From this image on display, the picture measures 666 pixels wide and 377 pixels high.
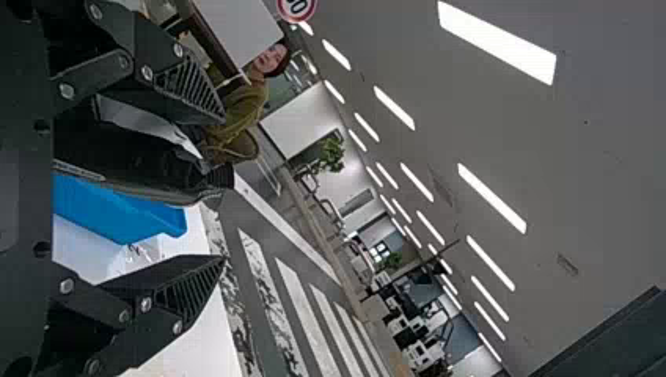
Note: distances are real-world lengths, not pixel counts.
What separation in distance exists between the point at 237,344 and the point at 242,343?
0.071 meters

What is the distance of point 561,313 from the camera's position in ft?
15.658

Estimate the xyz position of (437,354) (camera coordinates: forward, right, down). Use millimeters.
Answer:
(8870, 2591, 4380)

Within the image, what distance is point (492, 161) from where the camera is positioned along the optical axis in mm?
3996

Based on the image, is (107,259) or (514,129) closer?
(107,259)

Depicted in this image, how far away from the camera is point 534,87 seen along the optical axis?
2.653 m

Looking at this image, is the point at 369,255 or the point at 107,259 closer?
the point at 107,259

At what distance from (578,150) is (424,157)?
3393 millimetres

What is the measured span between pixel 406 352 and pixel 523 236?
5.600 m

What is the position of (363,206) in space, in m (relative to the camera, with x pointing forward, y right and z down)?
(8.440, 0.624, 0.484)

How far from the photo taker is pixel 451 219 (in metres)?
6.619

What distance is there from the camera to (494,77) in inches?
120.23

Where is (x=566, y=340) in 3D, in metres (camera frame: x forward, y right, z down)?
(5.168, 3.485, 2.345)

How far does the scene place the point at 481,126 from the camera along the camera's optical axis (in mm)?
3749

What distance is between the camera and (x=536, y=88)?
2.657m

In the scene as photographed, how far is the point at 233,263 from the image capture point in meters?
2.779

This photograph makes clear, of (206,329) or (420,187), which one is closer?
(206,329)

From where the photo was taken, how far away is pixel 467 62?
329.9 cm

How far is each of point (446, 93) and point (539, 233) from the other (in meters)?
1.976

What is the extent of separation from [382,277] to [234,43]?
7.363 m

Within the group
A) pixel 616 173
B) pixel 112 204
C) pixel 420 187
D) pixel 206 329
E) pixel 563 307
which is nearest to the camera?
pixel 112 204

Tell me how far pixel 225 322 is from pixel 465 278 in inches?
335.38

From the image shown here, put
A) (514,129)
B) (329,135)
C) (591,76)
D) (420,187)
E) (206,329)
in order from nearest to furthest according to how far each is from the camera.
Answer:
(206,329), (591,76), (514,129), (420,187), (329,135)
